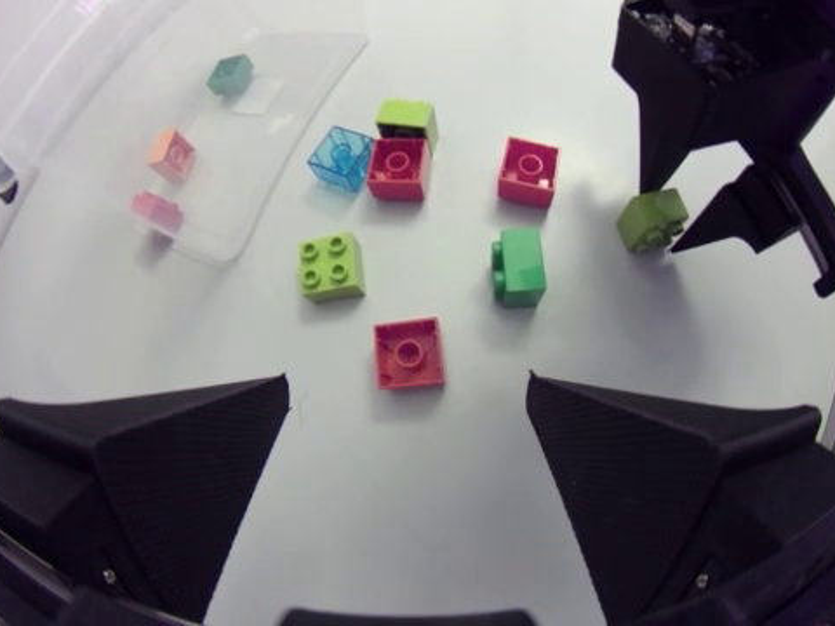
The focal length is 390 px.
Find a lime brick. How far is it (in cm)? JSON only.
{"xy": [329, 266], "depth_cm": 21.0}
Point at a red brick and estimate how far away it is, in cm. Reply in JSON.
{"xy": [407, 353], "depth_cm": 19.5}
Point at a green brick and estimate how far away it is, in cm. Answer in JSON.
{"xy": [521, 266], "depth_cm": 17.9}
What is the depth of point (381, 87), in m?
0.271
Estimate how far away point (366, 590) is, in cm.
16.9
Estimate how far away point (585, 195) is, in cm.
21.7
